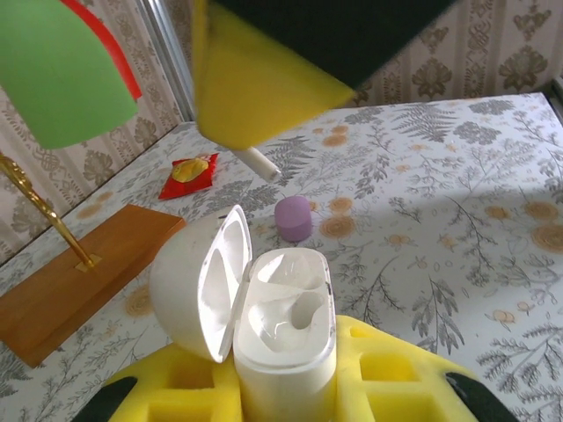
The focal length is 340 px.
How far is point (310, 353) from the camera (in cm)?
6.1
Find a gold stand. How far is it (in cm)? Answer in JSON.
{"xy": [47, 307], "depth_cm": 35.5}
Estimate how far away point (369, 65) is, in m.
0.07
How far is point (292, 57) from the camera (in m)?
0.07
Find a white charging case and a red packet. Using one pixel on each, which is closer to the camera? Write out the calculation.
White charging case: pixel (217, 301), depth ≈ 6.7 cm
Red packet: pixel (190, 176), depth ≈ 53.2 cm
Comparison: 6.7 < 53.2
Closer: white charging case
